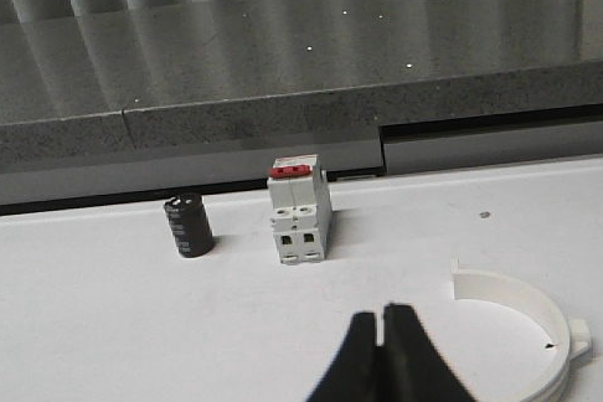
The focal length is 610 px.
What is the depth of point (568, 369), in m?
0.350
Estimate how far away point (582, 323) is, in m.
0.360
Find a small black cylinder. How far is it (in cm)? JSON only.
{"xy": [186, 215], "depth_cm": 49.1}
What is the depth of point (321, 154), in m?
0.583
